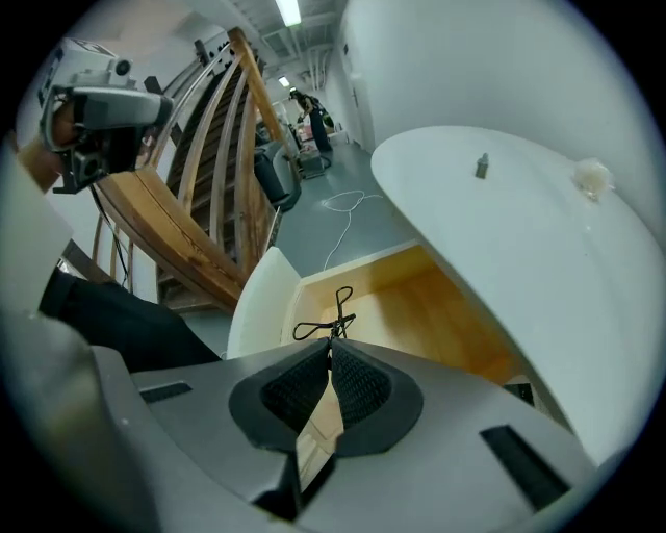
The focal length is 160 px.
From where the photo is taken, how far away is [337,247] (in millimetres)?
1188

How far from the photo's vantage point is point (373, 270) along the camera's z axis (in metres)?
0.257

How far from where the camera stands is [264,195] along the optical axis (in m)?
1.364

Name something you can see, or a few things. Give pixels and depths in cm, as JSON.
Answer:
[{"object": "open drawer", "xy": [427, 311], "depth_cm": 26.0}]

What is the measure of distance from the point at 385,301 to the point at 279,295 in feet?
0.652

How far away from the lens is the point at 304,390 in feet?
0.261

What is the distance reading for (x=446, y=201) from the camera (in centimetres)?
9.4

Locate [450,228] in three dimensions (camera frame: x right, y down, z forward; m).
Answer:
(0.069, -0.021, 0.079)

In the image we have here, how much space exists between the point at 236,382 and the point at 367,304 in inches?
10.76

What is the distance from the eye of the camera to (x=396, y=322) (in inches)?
10.50

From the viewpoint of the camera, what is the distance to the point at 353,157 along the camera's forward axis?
2449 millimetres

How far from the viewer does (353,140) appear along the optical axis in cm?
309.8

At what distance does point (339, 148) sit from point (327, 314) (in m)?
3.862

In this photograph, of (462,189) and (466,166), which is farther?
(466,166)

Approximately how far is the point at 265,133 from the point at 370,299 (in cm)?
248.1

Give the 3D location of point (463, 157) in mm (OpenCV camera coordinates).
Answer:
(159, -129, 135)

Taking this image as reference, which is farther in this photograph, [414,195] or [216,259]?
[216,259]

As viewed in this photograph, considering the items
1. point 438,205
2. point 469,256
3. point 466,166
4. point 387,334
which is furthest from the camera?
point 387,334
